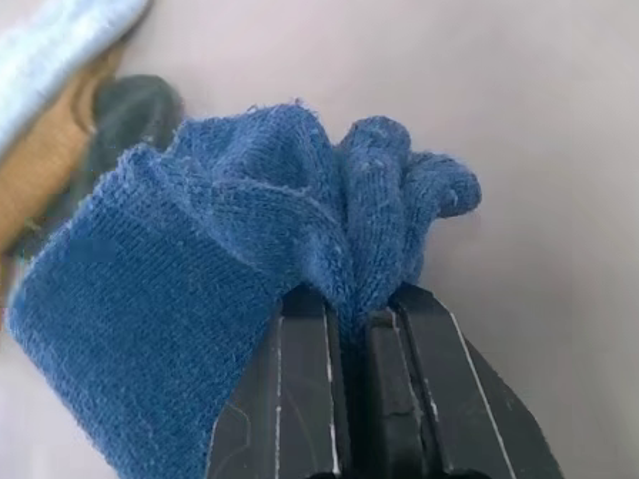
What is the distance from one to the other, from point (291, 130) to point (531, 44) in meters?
0.08

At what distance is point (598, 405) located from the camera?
10.0 centimetres

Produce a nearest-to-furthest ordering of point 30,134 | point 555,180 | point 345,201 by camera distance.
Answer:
point 345,201 → point 555,180 → point 30,134

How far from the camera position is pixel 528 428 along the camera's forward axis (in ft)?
0.21

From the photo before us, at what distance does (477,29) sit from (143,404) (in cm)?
12.8

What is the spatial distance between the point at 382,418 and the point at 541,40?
117 mm

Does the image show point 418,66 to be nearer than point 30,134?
Yes

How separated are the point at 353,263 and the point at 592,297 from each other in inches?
2.11

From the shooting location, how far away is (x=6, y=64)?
0.873ft

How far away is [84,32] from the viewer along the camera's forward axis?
25.3 centimetres

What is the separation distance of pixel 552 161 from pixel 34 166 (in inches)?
7.66

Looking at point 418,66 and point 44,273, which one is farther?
point 418,66

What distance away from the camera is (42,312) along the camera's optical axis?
116mm

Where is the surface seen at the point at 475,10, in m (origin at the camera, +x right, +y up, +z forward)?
(0.044, 0.064, 0.160)

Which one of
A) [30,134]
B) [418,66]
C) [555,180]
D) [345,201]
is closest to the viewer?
[345,201]

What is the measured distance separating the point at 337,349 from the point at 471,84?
0.10 meters

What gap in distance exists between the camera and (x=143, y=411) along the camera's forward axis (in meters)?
0.10

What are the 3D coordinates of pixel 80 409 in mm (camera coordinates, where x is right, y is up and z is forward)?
(-48, -34, 110)

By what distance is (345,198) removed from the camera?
0.09m

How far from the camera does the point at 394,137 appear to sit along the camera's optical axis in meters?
0.10

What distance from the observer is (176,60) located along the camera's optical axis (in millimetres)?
237

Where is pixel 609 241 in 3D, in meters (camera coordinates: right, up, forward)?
(0.057, 0.000, 0.113)

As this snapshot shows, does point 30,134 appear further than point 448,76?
Yes
